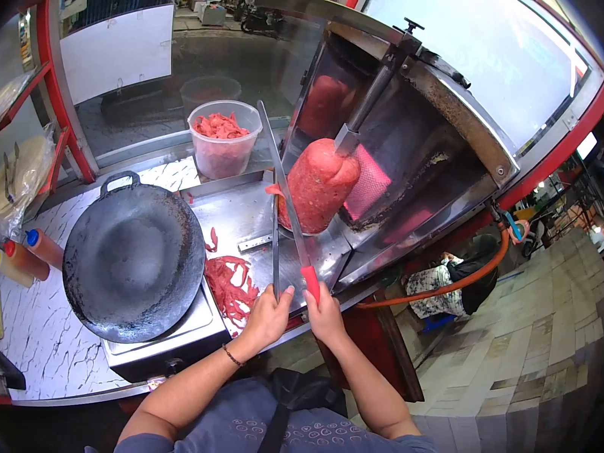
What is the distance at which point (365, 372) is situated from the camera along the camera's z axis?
36.4 centimetres

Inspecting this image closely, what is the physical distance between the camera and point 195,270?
39.3 cm

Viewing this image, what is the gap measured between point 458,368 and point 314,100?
1843mm

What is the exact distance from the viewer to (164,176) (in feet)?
2.08

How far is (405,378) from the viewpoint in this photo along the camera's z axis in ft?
1.95

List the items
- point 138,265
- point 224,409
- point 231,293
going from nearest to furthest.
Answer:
point 224,409
point 138,265
point 231,293

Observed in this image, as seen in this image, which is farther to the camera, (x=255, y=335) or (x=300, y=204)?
(x=300, y=204)

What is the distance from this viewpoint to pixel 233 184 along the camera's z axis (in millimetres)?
659

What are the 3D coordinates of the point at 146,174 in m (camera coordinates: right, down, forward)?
(-0.499, -0.174, 0.614)

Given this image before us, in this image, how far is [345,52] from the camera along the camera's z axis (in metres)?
0.35

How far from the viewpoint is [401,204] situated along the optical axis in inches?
17.63

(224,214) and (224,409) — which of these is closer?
(224,409)

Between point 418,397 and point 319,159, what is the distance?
79.5cm

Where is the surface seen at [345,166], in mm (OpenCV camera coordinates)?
(71, -98, 369)

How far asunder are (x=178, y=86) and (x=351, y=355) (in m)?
1.11

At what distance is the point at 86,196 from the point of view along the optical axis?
0.51 m

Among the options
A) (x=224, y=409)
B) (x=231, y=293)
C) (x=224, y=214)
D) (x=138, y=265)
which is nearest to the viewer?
(x=224, y=409)

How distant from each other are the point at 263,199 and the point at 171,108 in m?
0.61

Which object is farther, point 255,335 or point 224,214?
point 224,214

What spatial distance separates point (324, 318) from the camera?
424 millimetres

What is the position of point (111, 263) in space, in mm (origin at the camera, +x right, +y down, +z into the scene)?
(-380, 71, 343)

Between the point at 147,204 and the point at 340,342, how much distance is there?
19.51 inches

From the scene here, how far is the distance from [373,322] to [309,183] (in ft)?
1.86
